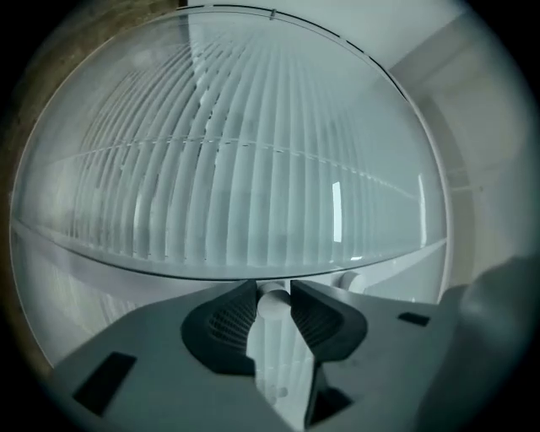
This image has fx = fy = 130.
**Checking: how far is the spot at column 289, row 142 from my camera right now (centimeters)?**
Close to 14.2 centimeters.

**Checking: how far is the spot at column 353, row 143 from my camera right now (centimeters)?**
Close to 17.9 centimeters.

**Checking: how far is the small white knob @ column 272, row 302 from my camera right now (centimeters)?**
Close to 10.1 centimeters.

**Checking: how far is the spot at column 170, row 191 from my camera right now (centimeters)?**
Close to 10.4 centimeters.

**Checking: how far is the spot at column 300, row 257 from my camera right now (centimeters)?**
Close to 13.0 centimeters.

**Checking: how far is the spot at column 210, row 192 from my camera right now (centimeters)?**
Close to 11.4 centimeters.

